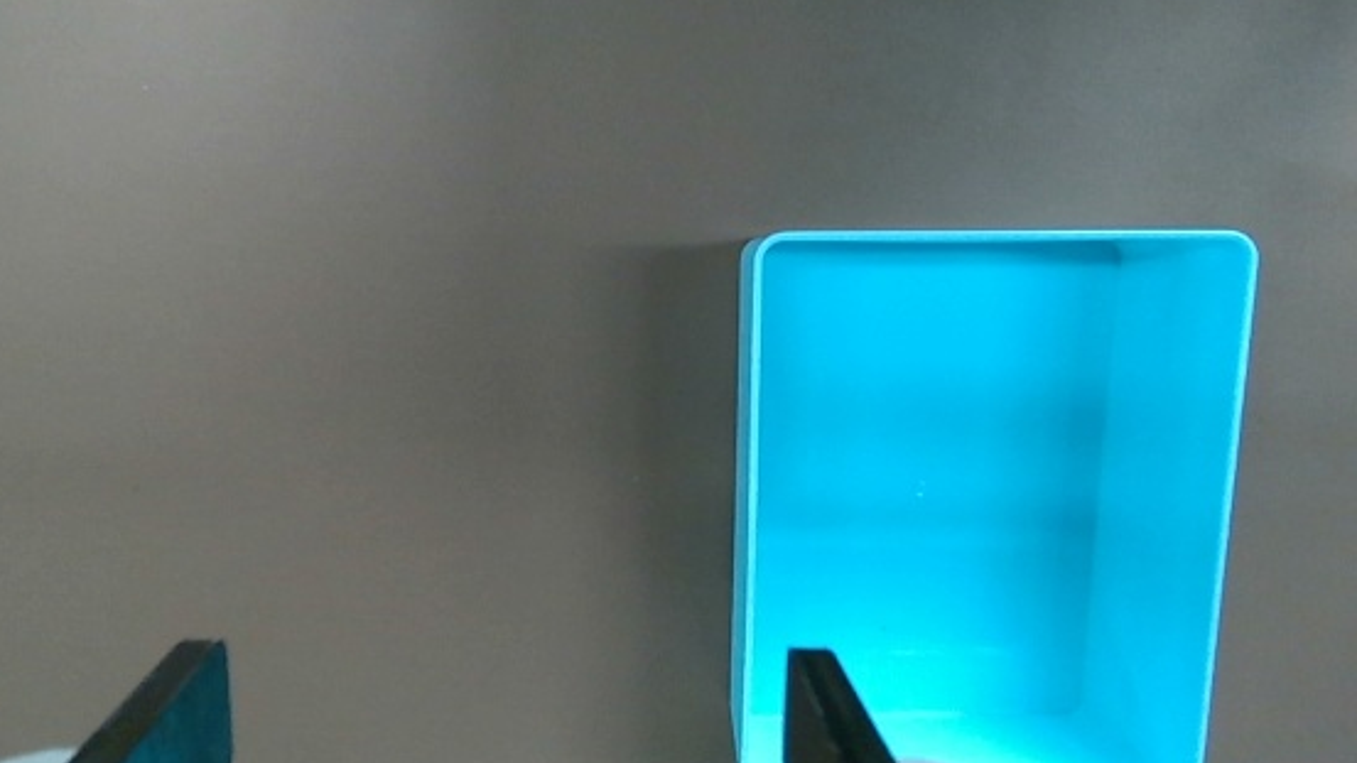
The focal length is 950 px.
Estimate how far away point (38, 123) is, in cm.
54.7
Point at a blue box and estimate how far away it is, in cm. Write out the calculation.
Pixel: (1176, 518)
Edges: (734, 534), (1228, 534)
Span in pixels = 1228 − 734 = 494 px
Actual span ≈ 25.2 cm
Distance = focal length × actual span / span in pixels = 950 × 25.2 / 494 = 48.5 cm
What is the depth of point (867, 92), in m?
0.537
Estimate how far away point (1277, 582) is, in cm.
57.5
